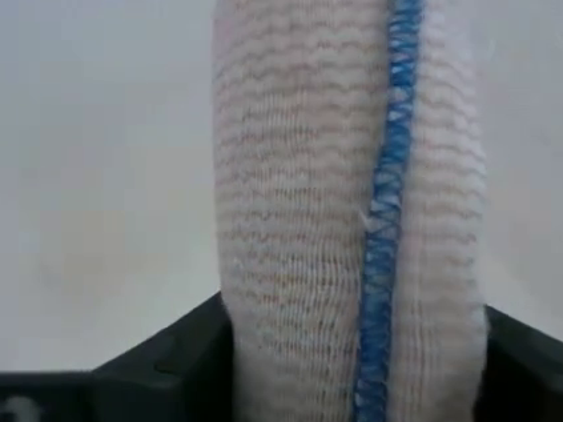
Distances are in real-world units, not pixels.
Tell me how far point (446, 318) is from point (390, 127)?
0.03 meters

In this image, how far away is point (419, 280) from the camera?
0.07 meters

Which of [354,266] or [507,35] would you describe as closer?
[354,266]

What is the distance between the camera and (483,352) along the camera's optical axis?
6.9cm

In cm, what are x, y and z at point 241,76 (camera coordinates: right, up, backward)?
(-0.7, 2.5, -8.1)

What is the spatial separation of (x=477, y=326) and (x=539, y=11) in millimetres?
262

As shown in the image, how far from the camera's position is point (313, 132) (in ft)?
0.25

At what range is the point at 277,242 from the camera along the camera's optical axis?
77 mm

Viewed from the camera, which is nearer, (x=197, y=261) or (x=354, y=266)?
(x=354, y=266)

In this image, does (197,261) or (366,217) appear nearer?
(366,217)

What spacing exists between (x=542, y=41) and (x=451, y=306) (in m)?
0.26

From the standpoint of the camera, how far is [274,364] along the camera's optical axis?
0.08 m

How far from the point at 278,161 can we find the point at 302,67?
1.7 cm

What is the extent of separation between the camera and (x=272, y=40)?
0.253ft

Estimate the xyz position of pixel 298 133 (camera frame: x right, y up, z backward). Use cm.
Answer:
(0.3, 1.4, -7.6)

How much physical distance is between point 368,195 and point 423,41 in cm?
2.8

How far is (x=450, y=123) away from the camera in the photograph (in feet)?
0.24

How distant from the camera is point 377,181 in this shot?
0.07 meters

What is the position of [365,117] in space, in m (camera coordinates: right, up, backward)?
(0.014, 0.016, -0.074)

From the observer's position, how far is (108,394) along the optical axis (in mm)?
38
